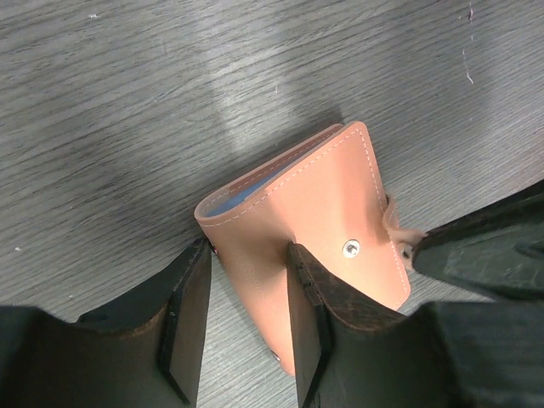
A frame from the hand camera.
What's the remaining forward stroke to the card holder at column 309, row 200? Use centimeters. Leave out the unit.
1.2
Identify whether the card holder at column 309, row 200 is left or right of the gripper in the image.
right
